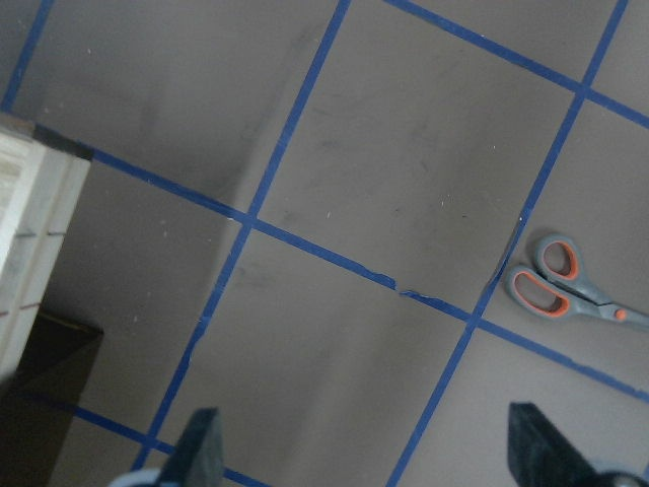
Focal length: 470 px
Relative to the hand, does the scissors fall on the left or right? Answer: right
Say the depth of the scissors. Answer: 45 cm
